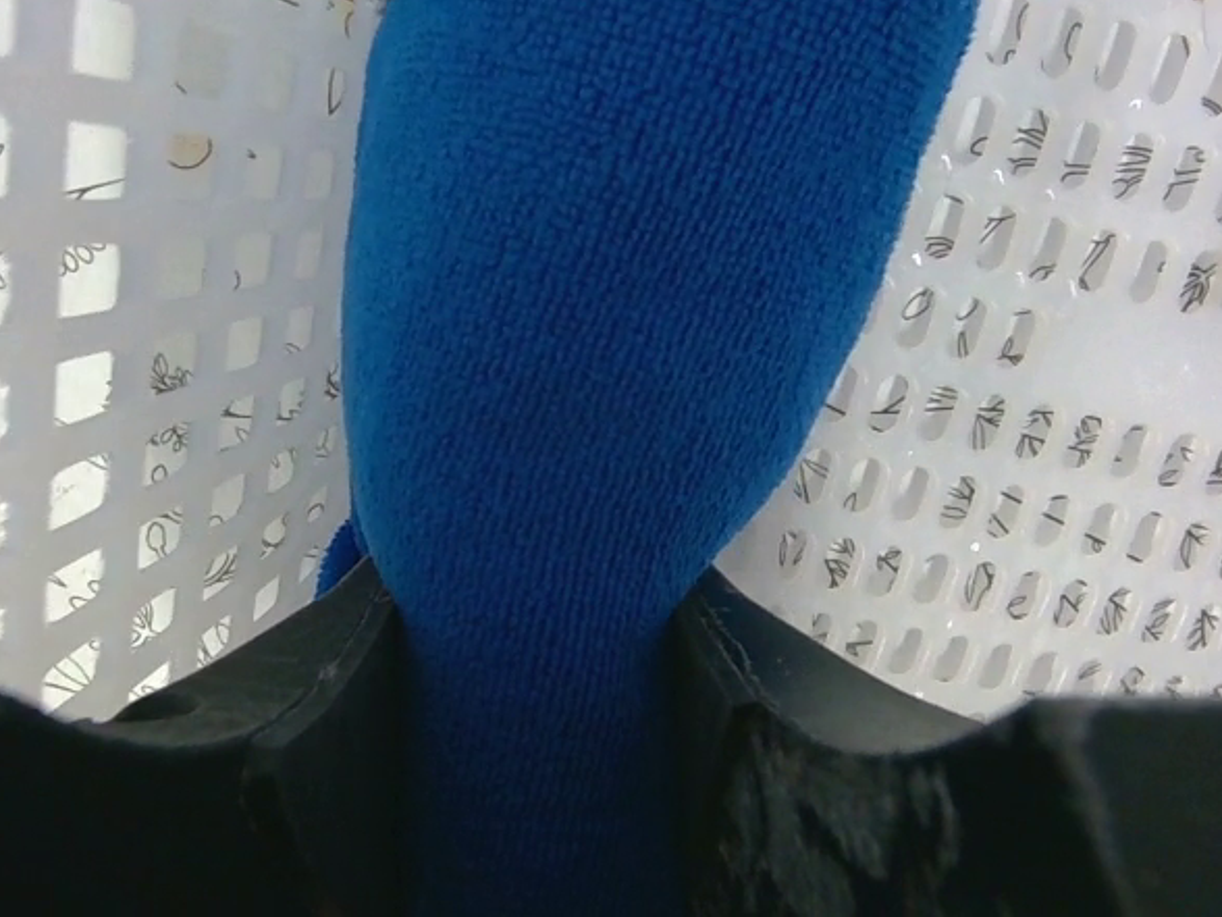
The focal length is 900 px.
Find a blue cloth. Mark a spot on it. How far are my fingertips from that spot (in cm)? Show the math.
Where the fingertips would meet: at (539, 534), depth ≈ 14.9 cm
Blue cloth: at (655, 84), depth ≈ 8.4 cm
Forward = object depth - fingertip depth = 8.4 - 14.9 = -6.5 cm
Right of the fingertips ≈ 1.1 cm
Down from the fingertips ≈ -4.9 cm
Distance = sqrt(forward^2 + right^2 + down^2) = sqrt((-6.5)^2 + 1.1^2 + (-4.9)^2) = 8.2 cm
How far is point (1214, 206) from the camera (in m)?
0.152
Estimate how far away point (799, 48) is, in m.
0.083
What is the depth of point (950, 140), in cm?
14.8
